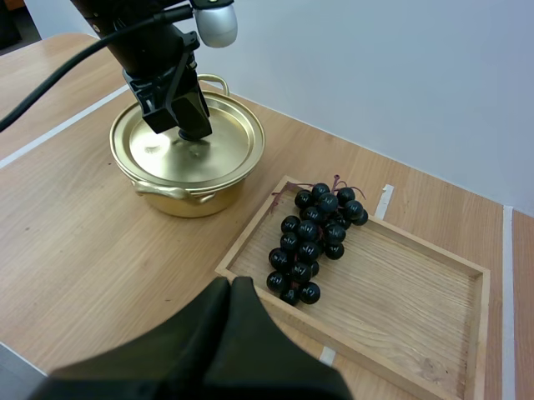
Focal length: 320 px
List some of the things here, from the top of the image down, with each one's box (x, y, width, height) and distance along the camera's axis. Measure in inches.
1. gold pot: [110, 75, 155, 143], 13.0 in
2. black grape bunch: [266, 176, 102, 130], 13.5 in
3. wooden tray: [216, 190, 274, 210], 13.2 in

